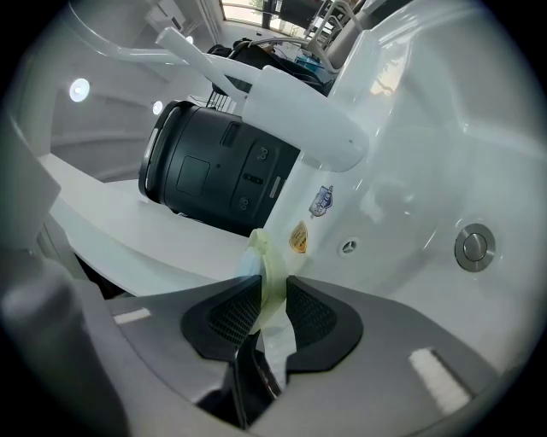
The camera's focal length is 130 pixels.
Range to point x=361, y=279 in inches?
5.4 in

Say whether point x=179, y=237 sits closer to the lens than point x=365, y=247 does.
No

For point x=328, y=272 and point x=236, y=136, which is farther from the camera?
Point x=236, y=136

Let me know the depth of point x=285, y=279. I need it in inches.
4.2 in

